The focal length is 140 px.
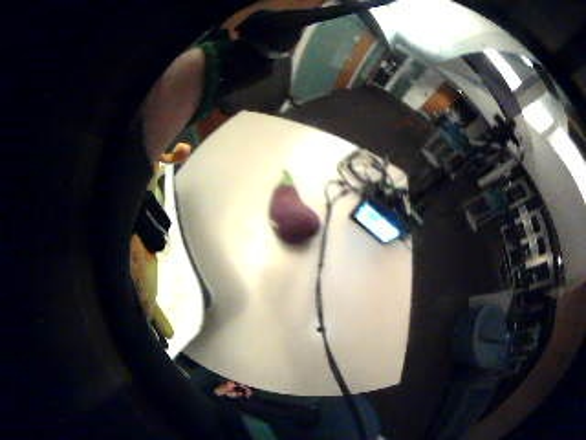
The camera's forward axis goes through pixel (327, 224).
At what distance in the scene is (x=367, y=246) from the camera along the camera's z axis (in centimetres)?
34.5

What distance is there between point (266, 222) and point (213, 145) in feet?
1.226

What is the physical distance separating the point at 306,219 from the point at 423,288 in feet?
1.053

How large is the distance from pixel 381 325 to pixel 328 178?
410 mm

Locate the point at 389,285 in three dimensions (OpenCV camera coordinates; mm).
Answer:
(156, 154, 318)

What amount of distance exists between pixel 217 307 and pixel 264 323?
0.355 ft

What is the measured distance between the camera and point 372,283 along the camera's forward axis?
0.310 metres

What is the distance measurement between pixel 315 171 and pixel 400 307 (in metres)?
0.438

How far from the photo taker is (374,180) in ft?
1.334

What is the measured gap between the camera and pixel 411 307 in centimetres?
29.9

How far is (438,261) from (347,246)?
0.220 metres

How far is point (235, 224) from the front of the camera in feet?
0.915

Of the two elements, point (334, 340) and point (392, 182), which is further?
point (392, 182)

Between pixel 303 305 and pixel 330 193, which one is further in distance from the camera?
pixel 330 193

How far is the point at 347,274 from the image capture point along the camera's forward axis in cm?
30.5

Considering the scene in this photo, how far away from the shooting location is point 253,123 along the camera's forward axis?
1.359 ft

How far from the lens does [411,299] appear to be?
31.2cm

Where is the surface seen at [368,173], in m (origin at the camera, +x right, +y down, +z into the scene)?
(0.131, -0.165, 0.416)

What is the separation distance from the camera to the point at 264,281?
254 mm

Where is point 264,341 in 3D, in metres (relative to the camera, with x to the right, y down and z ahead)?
(-0.126, 0.233, 0.203)

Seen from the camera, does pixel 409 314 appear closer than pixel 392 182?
Yes
